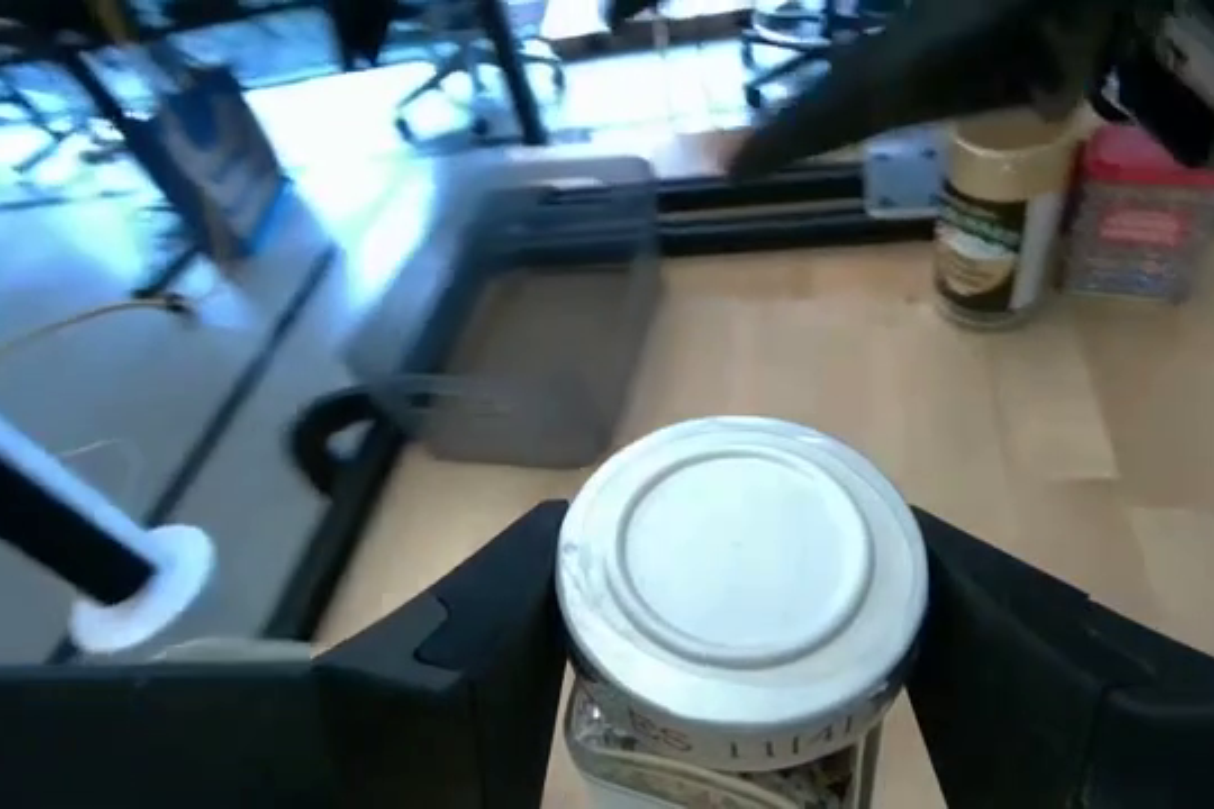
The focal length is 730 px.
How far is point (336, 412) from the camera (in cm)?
43.2
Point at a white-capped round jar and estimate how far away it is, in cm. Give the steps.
Position in the image: (747, 569)
Edge pixels: (560, 594), (925, 594)
Apparent size = 925 - 560 = 365 px
Physical size: about 4.2 cm
Distance = focal length * physical size / apparent size = 730 * 4.2 / 365 = 8.4 cm
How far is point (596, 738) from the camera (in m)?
0.089
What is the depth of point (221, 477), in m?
1.753
